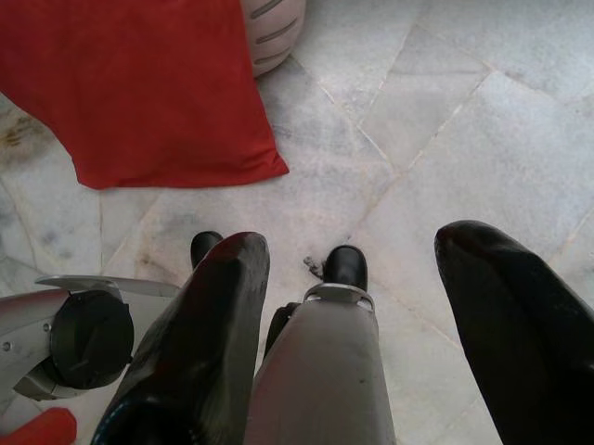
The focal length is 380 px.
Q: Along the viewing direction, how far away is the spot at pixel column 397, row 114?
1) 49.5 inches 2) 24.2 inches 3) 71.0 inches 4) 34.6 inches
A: 2) 24.2 inches
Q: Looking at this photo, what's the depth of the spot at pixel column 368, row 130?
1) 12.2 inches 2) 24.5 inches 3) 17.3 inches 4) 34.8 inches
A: 2) 24.5 inches
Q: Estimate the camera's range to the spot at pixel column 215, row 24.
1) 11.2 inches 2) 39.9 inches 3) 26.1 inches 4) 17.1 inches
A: 4) 17.1 inches
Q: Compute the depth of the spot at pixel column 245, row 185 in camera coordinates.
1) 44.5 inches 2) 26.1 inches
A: 2) 26.1 inches
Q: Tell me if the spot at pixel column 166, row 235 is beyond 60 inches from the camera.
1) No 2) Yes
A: 1) No
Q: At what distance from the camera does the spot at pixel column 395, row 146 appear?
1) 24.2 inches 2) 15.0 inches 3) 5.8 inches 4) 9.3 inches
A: 1) 24.2 inches
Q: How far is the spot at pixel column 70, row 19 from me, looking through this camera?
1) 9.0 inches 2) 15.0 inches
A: 2) 15.0 inches
